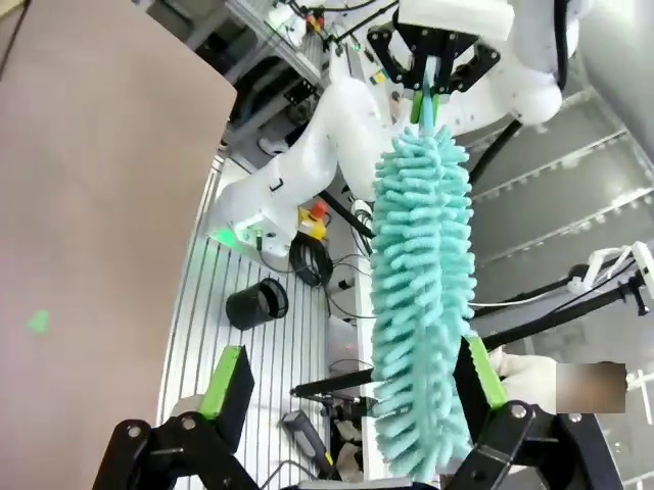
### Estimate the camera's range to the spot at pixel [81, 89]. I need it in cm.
43.5cm

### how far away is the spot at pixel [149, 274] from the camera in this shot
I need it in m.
0.455m

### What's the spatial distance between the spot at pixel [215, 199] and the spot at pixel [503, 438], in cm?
78.7cm

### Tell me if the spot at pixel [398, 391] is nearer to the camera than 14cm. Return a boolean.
false

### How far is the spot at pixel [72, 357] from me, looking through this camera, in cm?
32.6cm

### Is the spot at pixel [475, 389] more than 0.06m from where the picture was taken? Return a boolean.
true

